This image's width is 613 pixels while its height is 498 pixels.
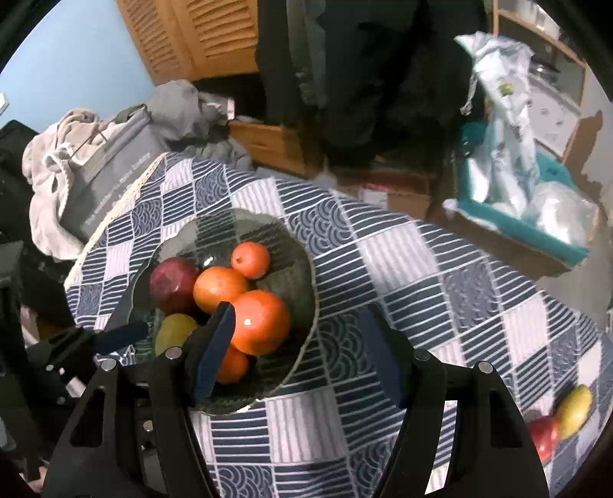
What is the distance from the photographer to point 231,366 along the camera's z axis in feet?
0.67

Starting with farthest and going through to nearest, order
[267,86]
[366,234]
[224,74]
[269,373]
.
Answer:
[224,74] > [267,86] > [366,234] > [269,373]

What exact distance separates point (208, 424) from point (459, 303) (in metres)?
0.31

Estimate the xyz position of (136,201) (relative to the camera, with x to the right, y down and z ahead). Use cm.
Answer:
(-32.3, -9.4, 39.4)

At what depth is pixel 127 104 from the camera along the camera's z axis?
2.320 feet

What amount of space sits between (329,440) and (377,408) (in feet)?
0.17

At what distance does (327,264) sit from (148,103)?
2.490 ft

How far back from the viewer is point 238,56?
0.50 metres

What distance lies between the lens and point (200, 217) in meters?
0.34

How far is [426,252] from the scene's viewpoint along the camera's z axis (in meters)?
0.24

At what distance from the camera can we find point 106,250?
0.36m

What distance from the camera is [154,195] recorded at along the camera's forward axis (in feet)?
1.29

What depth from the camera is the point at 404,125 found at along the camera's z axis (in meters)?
0.43

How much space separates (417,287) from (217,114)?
31.00 inches

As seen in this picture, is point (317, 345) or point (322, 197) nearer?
point (317, 345)

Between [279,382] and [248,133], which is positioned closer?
[279,382]

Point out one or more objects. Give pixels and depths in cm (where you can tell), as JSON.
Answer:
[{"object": "ribbed glass bowl", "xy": [285, 281]}, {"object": "yellow fruit", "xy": [575, 410]}, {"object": "small orange", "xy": [231, 363], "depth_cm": 20.4}, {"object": "red fruit", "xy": [541, 435]}]

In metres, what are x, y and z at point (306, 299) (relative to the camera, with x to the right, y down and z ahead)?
(0.011, 0.055, 0.248)
